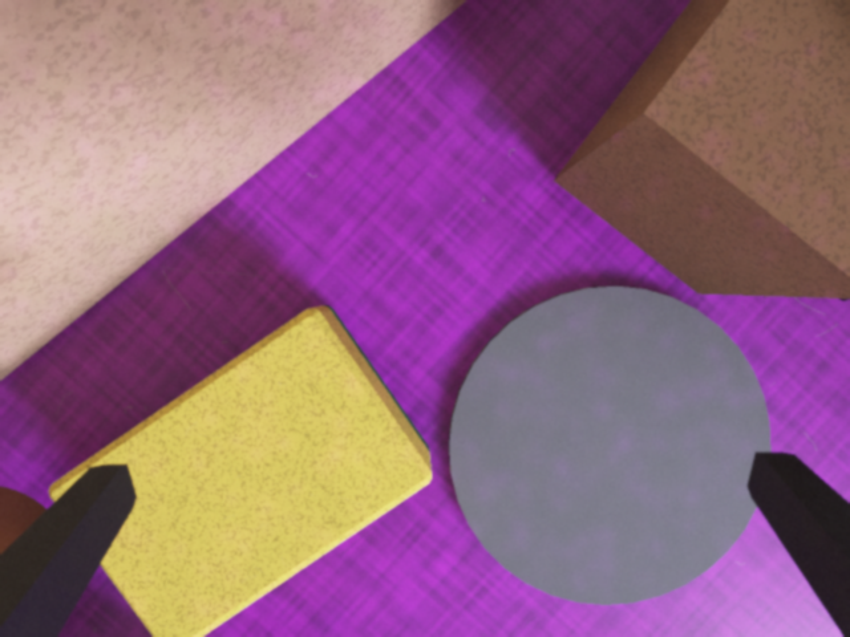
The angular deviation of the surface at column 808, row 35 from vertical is 90 degrees.
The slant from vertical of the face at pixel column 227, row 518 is 90 degrees.
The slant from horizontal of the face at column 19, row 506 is 90 degrees.
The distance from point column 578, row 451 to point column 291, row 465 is 8.7cm.
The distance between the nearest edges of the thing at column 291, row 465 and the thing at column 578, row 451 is 0.6cm.
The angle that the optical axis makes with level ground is 87 degrees.
